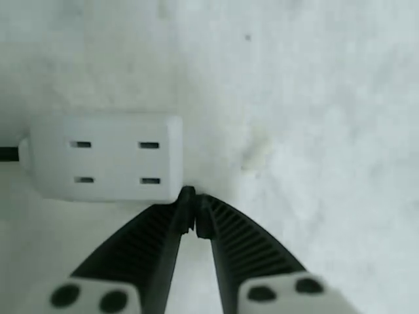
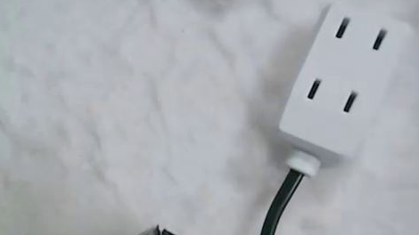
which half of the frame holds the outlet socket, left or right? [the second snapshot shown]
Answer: right
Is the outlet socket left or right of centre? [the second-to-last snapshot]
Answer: left
